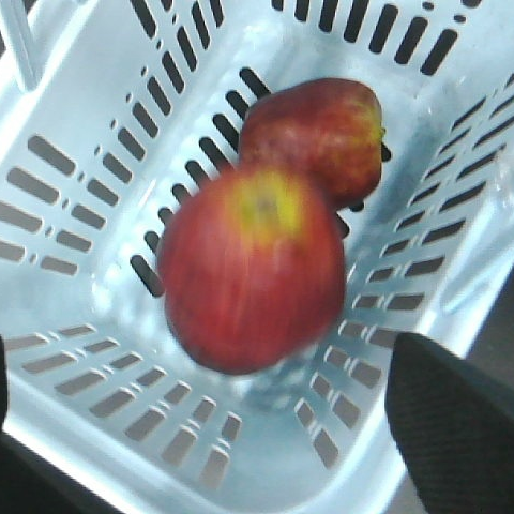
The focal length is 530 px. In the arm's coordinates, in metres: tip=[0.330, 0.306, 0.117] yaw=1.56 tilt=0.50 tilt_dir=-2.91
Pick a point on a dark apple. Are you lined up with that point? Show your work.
Dark apple: pixel (250, 265)
Where the gripper would land: (229, 341)
Error right in the image ≈ 0.009 m
Error up in the image ≈ 0.029 m
Image right, in the arm's axes = (cos(yaw), sin(yaw)) = (cos(1.56), sin(1.56)) = (0.011, 1.000)
Image up, in the arm's axes = (-sin(yaw), cos(yaw)) = (-1.000, 0.011)
Move = error right · image right + error up · image up = 0.009 · (0.011, 1.000) + 0.029 · (-1.000, 0.011) = (-0.029, 0.009) m
Goal = tip + move = (0.330, 0.306) + (-0.029, 0.009) = (0.301, 0.315) m
Length of the move = √((-0.029)² + 0.009²) = 0.030 m
Lined up (within 0.02 m)? 0.030 ≥ 0.02, so no
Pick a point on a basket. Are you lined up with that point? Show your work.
Basket: pixel (29, 230)
Where the gripper would land: (229, 341)
Error right in the image ≈ -0.095 m
Error up in the image ≈ 0.047 m
Image right, in the arm's axes = (cos(yaw), sin(yaw)) = (cos(1.56), sin(1.56)) = (0.011, 1.000)
Image up, in the arm's axes = (-sin(yaw), cos(yaw)) = (-1.000, 0.011)
Move = error right · image right + error up · image up = -0.095 · (0.011, 1.000) + 0.047 · (-1.000, 0.011) = (-0.048, -0.094) m
Goal = tip + move = (0.330, 0.306) + (-0.048, -0.094) = (0.282, 0.212) m
Length of the move = √((-0.048)² + (-0.094)²) = 0.106 m
Lined up (within 0.02 m)? 0.106 ≥ 0.02, so no
